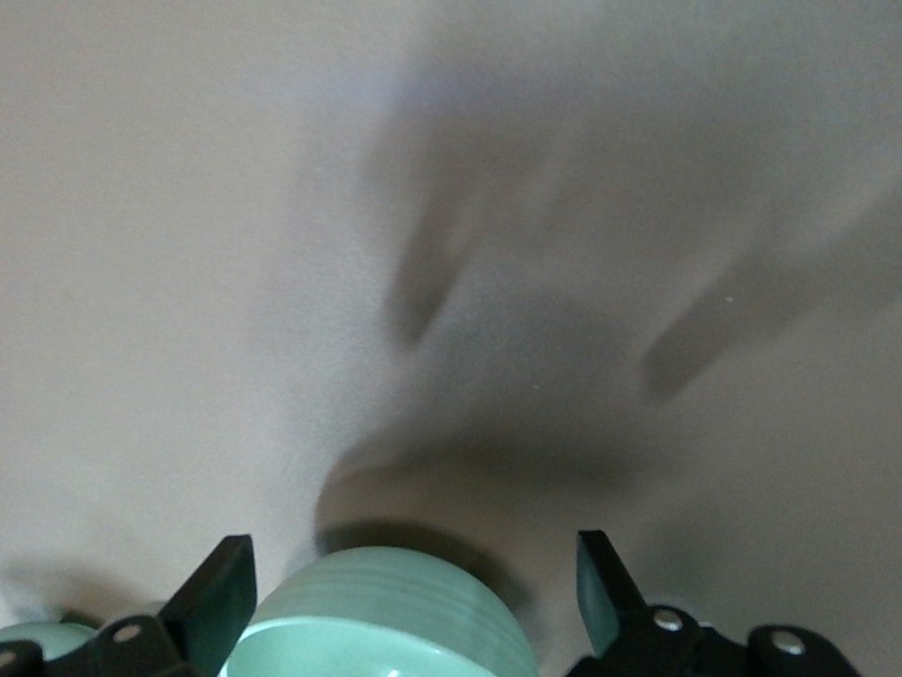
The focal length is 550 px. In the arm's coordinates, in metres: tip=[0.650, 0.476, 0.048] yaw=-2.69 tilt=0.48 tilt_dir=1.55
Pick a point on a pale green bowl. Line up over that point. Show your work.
Pale green bowl: pixel (388, 621)
Going straight down, the gripper lands at: (451, 442)
Gap right in the image ≈ -0.007 m
Gap up in the image ≈ -0.026 m
Image right, in the arm's axes = (cos(yaw), sin(yaw)) = (cos(-2.69), sin(-2.69)) = (-0.900, -0.436)
Image up, in the arm's axes = (-sin(yaw), cos(yaw)) = (0.436, -0.900)
Move = gap right × image right + gap up × image up = -0.007 × (-0.900, -0.436) + (-0.026) × (0.436, -0.900) = (-0.005, 0.026) m
Target = tip + move = (0.650, 0.476) + (-0.005, 0.026) = (0.645, 0.502) m
Length of the move = √((-0.005)² + 0.026²) = 0.026 m
Lined up to begin with (within 0.02 m)? 0.026 ≥ 0.02, so no
